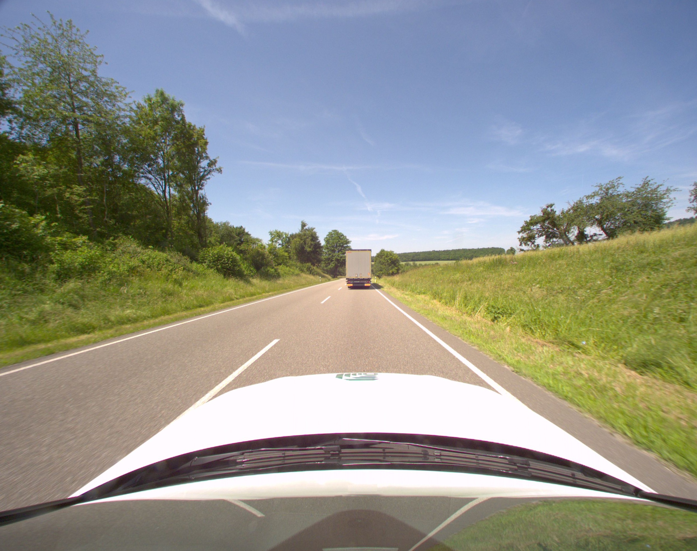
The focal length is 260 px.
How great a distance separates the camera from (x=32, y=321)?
772cm

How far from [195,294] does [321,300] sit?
6.65 metres

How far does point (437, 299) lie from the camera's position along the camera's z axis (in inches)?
560

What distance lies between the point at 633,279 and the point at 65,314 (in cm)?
1652

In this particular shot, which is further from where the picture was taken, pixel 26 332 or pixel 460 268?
pixel 460 268

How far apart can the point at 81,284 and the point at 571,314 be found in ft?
53.3

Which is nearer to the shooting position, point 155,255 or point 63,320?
point 63,320

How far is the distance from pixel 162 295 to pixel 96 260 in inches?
119

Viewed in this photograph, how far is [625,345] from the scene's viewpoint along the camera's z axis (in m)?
4.18

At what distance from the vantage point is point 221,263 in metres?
22.8

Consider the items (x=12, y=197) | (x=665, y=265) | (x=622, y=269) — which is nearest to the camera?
(x=665, y=265)

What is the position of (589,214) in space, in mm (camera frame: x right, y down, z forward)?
(28760, -7206, 31826)

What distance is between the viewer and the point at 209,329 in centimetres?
750

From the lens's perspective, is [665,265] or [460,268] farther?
[460,268]

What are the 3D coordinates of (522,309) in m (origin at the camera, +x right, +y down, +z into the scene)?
(4.71, 0.97, 7.27)

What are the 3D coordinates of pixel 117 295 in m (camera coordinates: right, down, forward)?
(-10.25, 0.94, 11.36)

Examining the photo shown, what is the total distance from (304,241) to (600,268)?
201 feet

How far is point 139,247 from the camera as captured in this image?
19239 millimetres

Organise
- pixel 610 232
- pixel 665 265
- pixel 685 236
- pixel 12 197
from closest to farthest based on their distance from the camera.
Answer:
1. pixel 665 265
2. pixel 685 236
3. pixel 12 197
4. pixel 610 232

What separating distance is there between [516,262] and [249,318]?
15304 millimetres

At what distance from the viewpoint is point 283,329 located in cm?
728

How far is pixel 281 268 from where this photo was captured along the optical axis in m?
46.6

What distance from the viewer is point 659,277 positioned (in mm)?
6985
